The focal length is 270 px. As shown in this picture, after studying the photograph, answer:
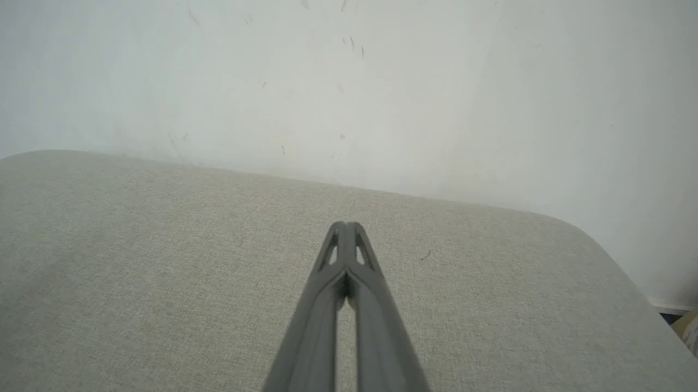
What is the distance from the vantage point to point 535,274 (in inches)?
12.51

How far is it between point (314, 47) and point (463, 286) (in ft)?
1.399

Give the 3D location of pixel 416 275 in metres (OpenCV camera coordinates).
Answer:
(0.074, 0.087, 0.291)

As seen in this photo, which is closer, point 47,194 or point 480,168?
point 47,194

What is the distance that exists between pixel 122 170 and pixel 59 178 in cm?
8.4

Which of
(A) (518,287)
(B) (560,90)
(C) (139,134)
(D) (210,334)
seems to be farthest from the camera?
(C) (139,134)

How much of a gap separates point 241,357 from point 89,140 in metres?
0.760

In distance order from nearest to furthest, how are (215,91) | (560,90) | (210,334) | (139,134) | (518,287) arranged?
(210,334) → (518,287) → (560,90) → (215,91) → (139,134)

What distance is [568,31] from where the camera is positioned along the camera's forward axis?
15.13 inches

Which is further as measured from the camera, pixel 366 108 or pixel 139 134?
pixel 139 134

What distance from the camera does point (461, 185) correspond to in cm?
55.8

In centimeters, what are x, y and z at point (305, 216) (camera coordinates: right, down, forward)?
(-5.6, 3.0, 36.0)

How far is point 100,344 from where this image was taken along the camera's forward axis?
20.1cm

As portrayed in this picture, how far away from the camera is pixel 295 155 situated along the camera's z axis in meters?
0.578

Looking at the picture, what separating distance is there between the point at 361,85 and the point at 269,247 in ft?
1.078

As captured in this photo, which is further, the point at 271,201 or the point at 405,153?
the point at 405,153

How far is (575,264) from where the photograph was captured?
13.65 inches

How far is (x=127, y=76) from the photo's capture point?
53.7 centimetres

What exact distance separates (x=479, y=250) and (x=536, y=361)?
0.455 ft

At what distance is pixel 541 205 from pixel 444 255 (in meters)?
0.372

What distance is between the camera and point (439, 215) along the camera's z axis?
15.92 inches

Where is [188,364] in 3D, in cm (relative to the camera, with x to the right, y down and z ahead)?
(-12.0, 12.8, 19.7)

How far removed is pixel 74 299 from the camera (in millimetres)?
228
